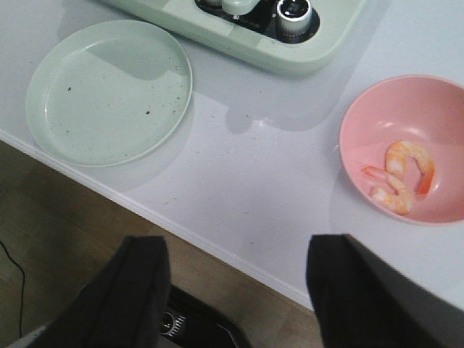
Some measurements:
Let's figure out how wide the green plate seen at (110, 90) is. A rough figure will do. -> About 18 cm.
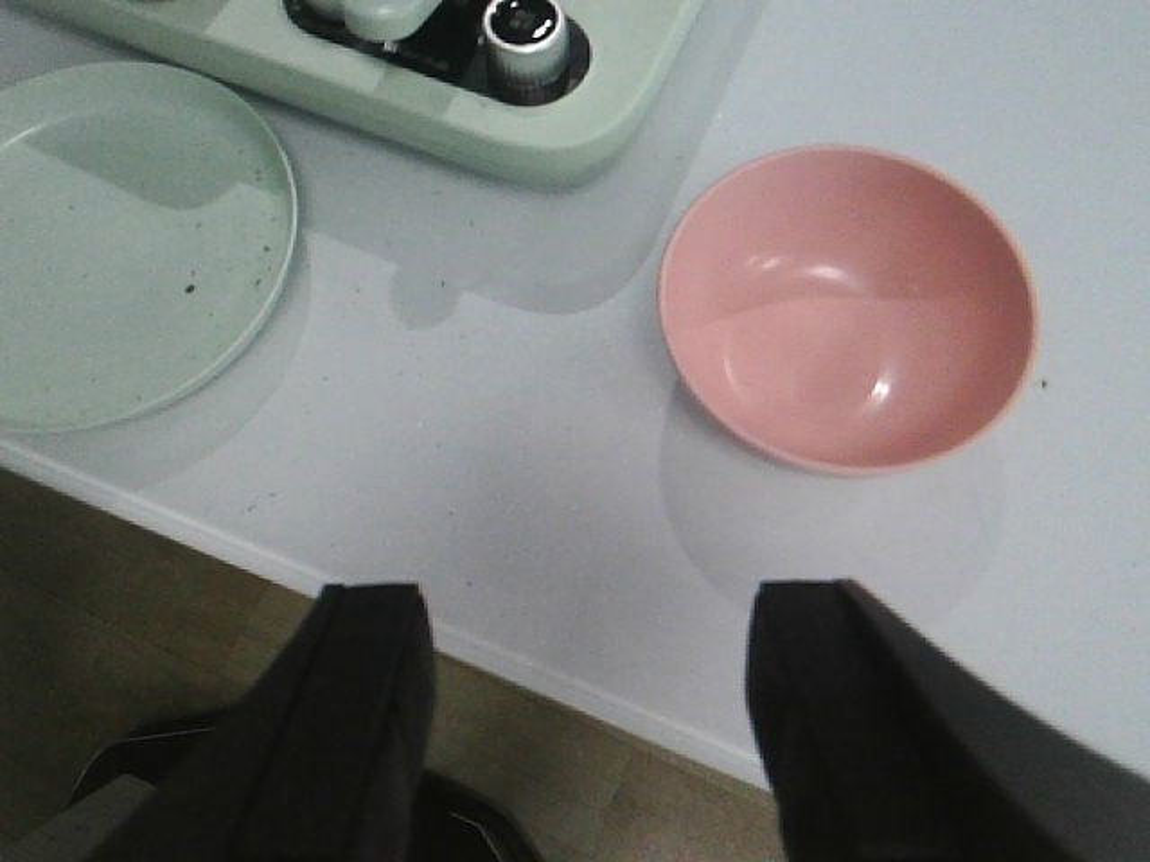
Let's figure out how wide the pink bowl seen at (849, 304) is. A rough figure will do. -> About 13 cm.
